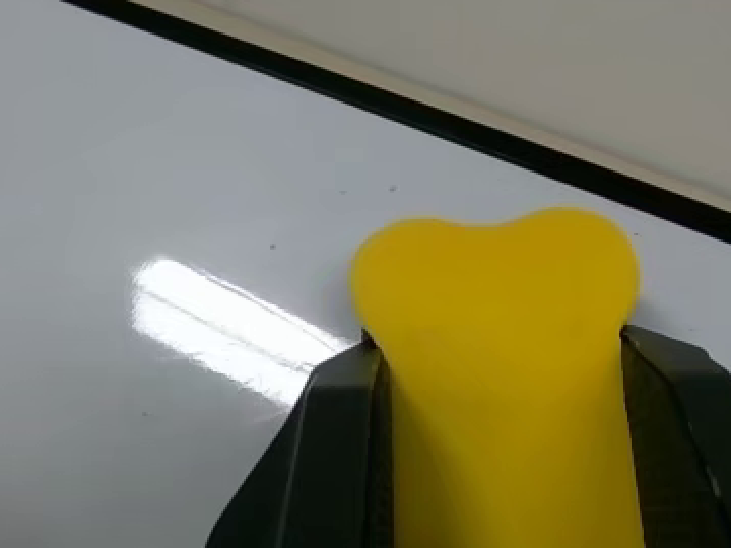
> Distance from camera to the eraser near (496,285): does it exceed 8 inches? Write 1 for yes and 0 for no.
0
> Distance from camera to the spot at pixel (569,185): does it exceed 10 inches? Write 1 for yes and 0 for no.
0
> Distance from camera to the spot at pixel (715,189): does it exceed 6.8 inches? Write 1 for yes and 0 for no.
0
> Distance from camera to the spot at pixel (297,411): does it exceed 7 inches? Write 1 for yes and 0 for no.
0
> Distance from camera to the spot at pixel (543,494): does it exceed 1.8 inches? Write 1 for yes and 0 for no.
1
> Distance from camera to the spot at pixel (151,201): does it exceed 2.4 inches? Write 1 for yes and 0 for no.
1
